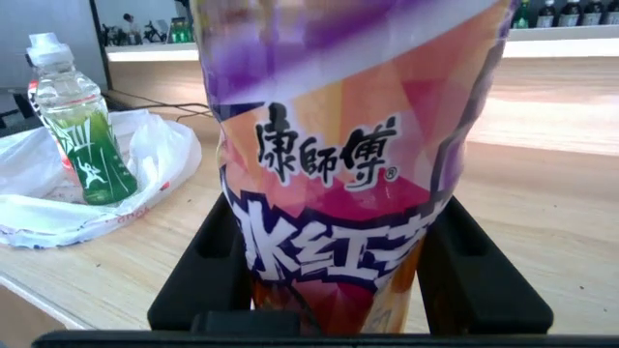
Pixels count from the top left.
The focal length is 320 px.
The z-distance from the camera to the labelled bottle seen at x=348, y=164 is 2.5 in.
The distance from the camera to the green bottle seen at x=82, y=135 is 15.4 in.
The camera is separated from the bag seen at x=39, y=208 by 15.6 in.
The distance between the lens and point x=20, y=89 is 29.7 in.
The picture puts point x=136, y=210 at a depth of 15.4 in.
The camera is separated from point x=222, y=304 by 2.7 in.
